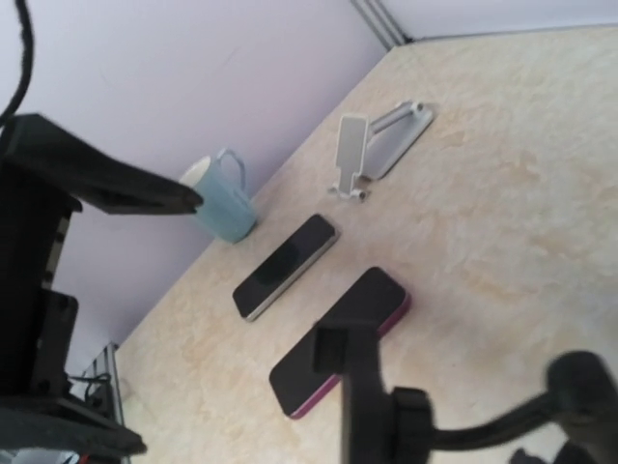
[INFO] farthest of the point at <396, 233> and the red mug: No red mug visible
[INFO] blue mug (x, y): <223, 208>
[INFO] magenta-edged phone pixel: <361, 302>
